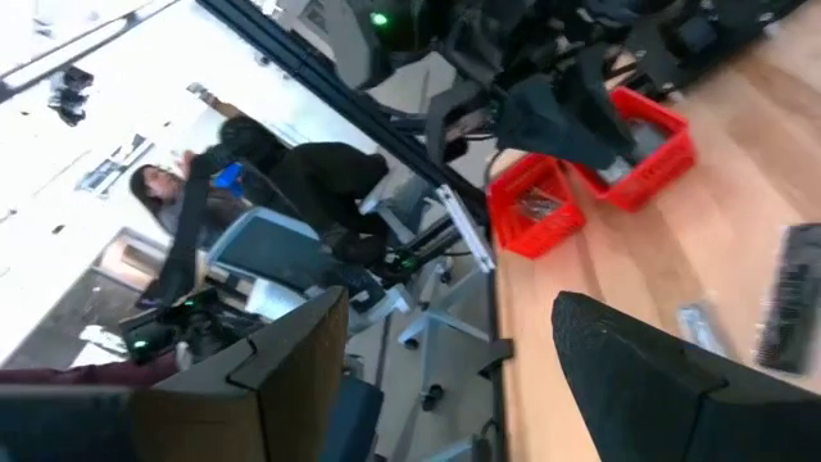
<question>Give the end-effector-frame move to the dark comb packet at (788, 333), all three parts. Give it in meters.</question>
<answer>right 0.272; down 0.123; forward 0.168</answer>
